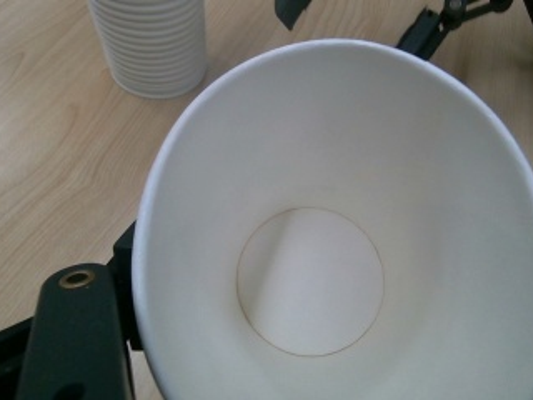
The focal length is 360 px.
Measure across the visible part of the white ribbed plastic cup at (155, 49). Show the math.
Actual size ≈ 6.7 cm
Edges: (104, 49), (205, 49)
Size in the image = 205 - 104 = 101 px
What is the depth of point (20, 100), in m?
0.248
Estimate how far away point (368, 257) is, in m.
0.128
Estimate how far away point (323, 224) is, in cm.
13.3
